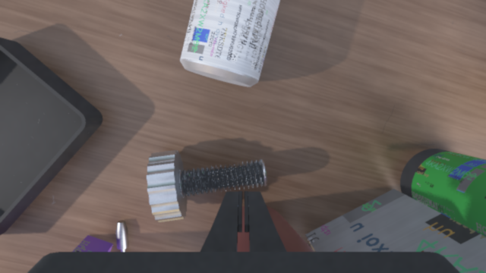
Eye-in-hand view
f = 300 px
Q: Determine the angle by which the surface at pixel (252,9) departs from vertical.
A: 68 degrees
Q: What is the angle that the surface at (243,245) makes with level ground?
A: 83 degrees
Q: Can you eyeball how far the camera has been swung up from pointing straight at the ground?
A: 9 degrees
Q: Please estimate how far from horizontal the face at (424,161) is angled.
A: 89 degrees
